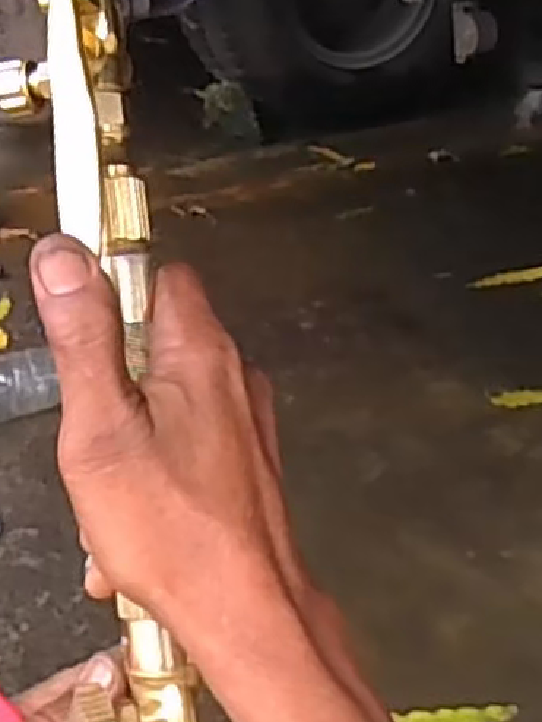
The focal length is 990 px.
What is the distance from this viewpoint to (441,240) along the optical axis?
75.93 inches

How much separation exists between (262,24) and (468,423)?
4.618ft

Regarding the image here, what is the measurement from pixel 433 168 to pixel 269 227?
0.449m

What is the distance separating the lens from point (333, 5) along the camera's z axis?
2.408 meters

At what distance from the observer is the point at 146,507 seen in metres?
0.315

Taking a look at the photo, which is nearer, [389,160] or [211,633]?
[211,633]

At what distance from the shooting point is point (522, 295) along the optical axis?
1.735m

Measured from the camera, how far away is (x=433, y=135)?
97.68 inches

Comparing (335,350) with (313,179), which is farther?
(313,179)

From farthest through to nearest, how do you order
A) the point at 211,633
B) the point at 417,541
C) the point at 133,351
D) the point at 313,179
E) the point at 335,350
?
the point at 313,179
the point at 335,350
the point at 417,541
the point at 133,351
the point at 211,633

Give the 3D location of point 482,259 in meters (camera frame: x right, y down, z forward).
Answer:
(0.395, -0.191, 1.852)

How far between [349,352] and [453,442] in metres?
0.286

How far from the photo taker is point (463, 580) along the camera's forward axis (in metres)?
1.128

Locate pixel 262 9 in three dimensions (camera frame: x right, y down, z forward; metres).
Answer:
(-0.021, -0.875, 2.390)

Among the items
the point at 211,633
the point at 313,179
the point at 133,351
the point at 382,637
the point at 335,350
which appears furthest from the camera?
the point at 313,179

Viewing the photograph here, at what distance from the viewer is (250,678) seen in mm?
306

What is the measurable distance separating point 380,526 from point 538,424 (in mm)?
295

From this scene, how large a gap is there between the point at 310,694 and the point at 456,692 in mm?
751

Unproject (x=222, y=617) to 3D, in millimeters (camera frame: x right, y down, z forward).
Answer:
(-15, 77, 311)

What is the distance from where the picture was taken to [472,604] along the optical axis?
43.11 inches

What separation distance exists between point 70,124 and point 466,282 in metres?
1.519

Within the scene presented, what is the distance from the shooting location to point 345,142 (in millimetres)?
2495

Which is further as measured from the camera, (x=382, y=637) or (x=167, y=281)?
(x=382, y=637)
